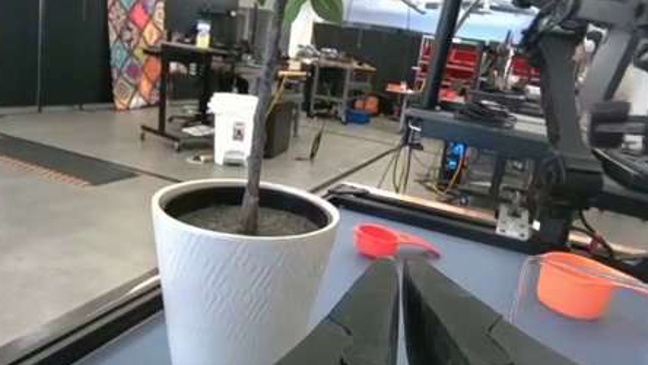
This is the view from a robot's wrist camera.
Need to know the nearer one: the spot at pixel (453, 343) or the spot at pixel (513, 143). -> spot at pixel (453, 343)
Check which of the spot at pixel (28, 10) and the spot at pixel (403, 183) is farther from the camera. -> spot at pixel (28, 10)
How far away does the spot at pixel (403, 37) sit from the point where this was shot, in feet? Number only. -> 19.2
